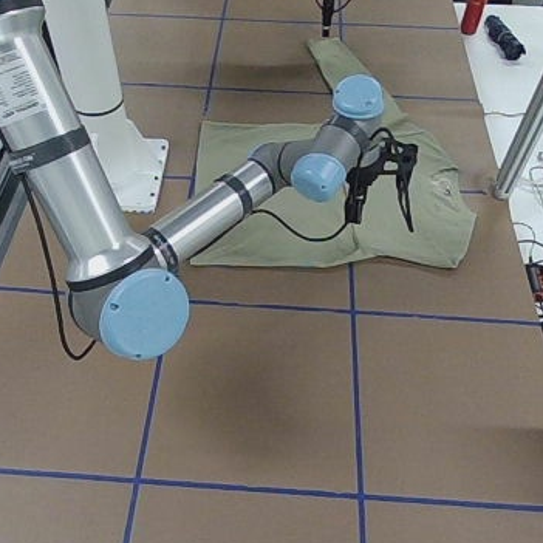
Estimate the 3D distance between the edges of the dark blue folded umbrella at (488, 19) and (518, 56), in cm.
22.9
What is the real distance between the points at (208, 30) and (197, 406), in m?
1.39
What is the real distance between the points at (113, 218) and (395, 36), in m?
1.60
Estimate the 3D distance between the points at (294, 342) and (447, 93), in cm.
101.9
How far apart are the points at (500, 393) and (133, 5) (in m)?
1.77
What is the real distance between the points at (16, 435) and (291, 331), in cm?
57.8
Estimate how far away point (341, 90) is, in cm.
87.0
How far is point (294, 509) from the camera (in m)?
0.99
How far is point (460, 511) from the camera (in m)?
0.99
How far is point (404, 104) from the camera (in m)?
1.67
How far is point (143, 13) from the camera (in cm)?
197.3
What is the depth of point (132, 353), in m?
0.70
